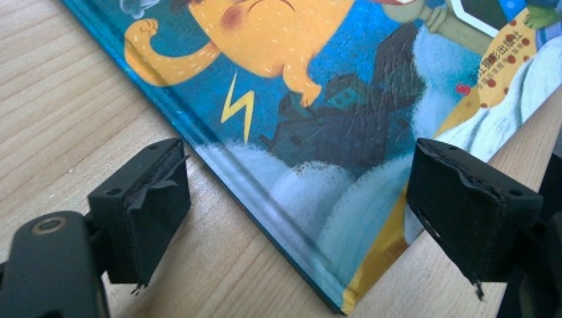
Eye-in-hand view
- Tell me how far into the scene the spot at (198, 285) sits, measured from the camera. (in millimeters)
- 94 mm
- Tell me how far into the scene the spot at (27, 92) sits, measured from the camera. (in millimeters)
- 110 mm
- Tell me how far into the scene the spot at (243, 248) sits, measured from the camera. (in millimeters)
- 101 mm
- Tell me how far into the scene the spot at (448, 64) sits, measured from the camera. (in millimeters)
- 140 mm
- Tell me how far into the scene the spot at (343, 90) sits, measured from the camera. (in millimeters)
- 115 mm
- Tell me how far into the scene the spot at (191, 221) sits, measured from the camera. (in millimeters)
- 102 mm
